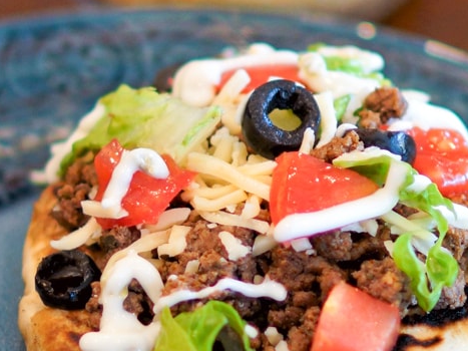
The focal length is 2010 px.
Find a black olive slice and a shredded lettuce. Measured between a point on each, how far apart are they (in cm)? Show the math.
Black olive slice: pixel (270, 128), depth ≈ 39.6 cm
Shredded lettuce: pixel (146, 123), depth ≈ 40.6 cm
Gap in the image plane ≈ 2.5 cm
Depth gap = 40.6 − 39.6 = 1.0 cm
Total distance = √(gap in the image plane² + depth gap²) = √(2.5² + 1.0²) = 2.7 cm
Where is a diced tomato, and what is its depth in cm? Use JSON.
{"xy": [349, 340], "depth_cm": 37.2}
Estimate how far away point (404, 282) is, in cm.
38.2
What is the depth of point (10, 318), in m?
0.402
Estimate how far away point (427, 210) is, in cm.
38.6
